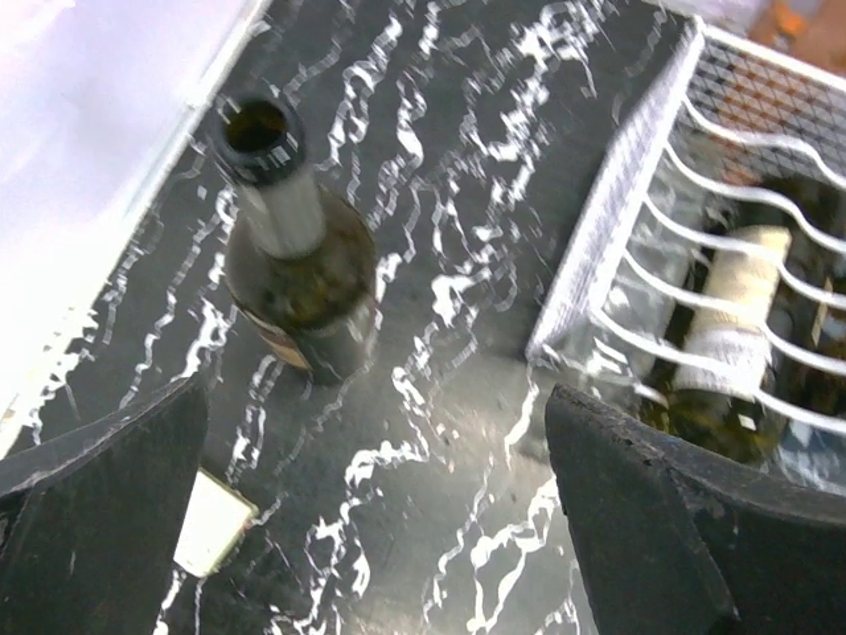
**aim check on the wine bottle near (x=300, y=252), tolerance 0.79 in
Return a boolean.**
false

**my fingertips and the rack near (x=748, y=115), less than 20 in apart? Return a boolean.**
true

